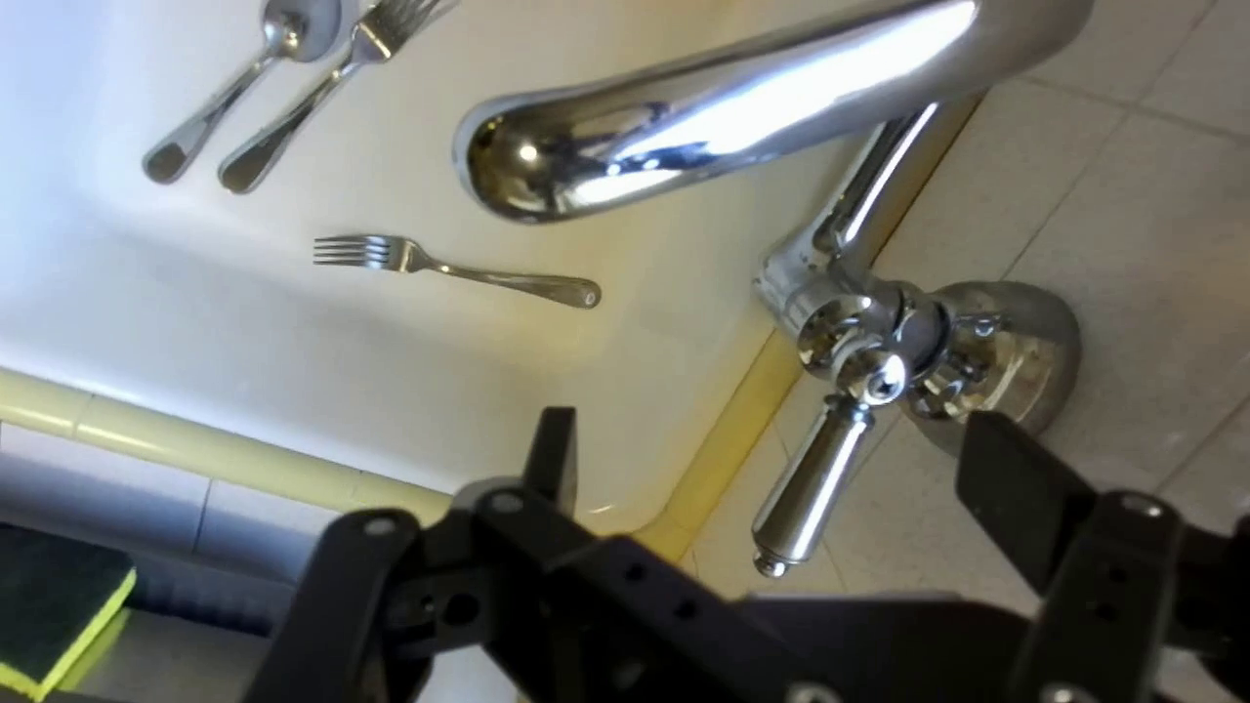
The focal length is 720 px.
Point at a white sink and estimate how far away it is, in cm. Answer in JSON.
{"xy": [390, 370], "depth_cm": 51.9}
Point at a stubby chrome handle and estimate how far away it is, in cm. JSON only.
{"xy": [811, 483], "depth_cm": 20.2}
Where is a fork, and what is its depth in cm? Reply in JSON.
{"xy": [470, 273], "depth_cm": 55.7}
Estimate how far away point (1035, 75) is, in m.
0.317
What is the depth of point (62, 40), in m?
0.434
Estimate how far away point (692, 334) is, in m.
0.490
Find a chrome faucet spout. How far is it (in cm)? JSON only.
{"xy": [724, 106], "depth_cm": 15.5}
